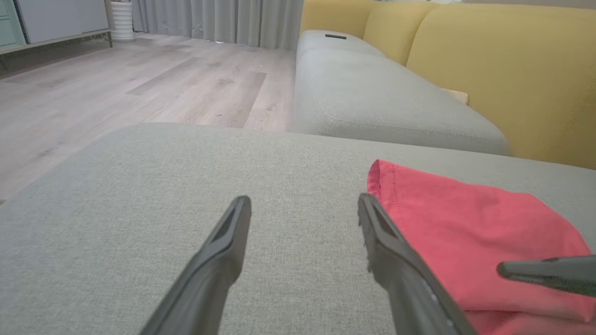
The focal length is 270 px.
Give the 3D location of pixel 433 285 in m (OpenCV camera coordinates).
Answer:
(0.033, 0.029, 0.063)

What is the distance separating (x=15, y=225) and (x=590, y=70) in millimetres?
1028

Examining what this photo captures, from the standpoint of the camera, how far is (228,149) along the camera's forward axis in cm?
38.9

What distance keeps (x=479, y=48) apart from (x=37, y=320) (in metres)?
1.270

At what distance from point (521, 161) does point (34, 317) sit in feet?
2.202

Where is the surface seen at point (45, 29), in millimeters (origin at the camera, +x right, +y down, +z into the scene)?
(-1695, -929, 1796)

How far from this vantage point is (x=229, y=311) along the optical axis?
0.191m

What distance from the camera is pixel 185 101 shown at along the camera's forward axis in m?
1.579

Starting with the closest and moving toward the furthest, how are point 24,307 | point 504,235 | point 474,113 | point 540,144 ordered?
point 24,307, point 504,235, point 540,144, point 474,113

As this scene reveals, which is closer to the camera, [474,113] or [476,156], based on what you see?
[476,156]

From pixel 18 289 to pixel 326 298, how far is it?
23.2 cm

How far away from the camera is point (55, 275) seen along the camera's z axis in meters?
0.201

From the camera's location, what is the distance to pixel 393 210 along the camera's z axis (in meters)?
0.258

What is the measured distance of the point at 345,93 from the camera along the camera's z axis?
78.6cm

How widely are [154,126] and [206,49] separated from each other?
292.1 cm

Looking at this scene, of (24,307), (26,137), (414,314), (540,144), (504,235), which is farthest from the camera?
(26,137)

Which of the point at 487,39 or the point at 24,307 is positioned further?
the point at 487,39

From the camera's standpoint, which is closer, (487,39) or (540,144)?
(540,144)

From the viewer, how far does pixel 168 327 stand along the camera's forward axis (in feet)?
0.183

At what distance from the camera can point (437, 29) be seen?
4.240 feet

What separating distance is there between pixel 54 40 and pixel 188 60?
92.7cm

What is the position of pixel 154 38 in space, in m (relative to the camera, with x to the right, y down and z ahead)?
(-1.691, -1.526, 3.238)

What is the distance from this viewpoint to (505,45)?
2.767ft
